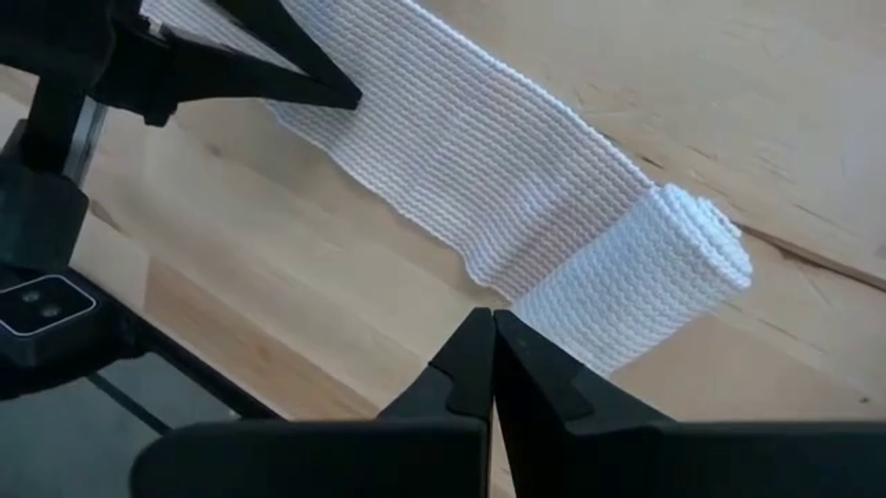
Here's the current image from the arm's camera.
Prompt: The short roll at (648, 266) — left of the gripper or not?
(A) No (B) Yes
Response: (A)

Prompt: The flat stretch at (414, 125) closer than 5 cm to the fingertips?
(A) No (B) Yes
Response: (A)

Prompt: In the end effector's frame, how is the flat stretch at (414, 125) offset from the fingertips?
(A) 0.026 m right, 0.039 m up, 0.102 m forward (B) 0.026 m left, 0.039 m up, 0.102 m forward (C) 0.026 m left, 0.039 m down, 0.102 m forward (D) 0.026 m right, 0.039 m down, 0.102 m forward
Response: (B)

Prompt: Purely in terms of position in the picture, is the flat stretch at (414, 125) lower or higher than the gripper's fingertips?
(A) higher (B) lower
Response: (A)

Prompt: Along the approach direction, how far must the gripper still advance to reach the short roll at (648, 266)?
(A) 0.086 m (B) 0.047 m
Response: (B)

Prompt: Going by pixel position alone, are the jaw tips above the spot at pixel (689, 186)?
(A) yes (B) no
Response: (B)

